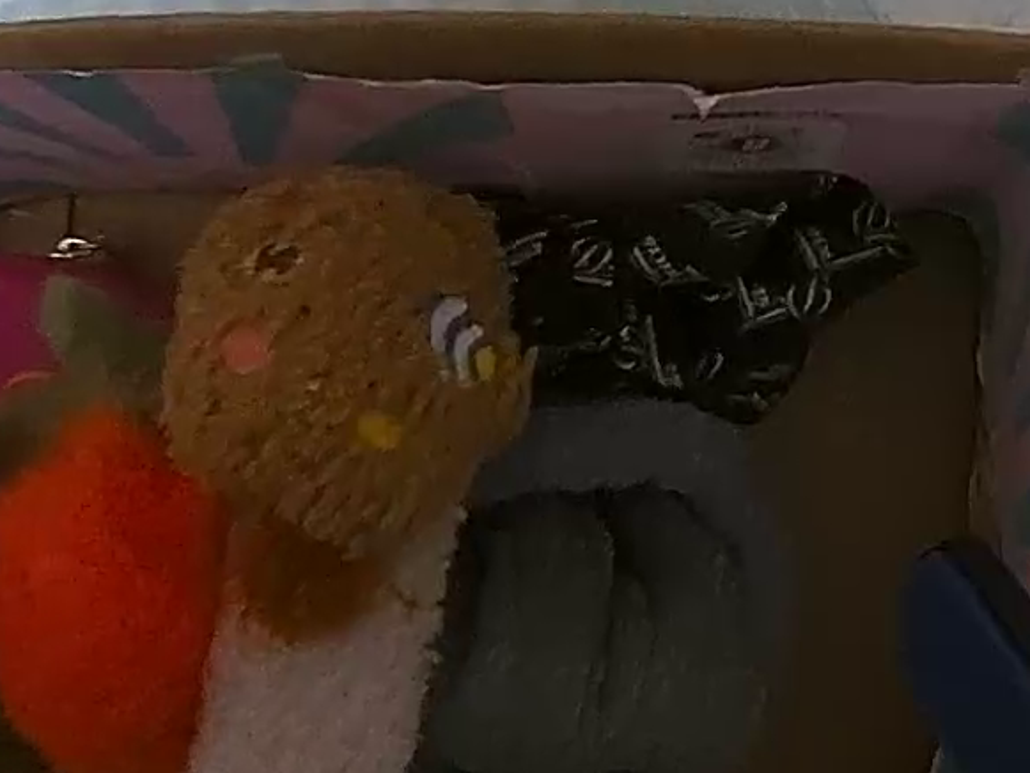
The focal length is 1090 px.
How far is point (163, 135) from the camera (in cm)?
21.0
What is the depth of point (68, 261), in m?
0.24
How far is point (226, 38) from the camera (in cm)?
16.5
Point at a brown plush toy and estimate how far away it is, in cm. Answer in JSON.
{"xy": [346, 369], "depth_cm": 15.7}
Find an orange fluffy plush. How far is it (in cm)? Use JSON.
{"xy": [100, 552], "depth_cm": 16.8}
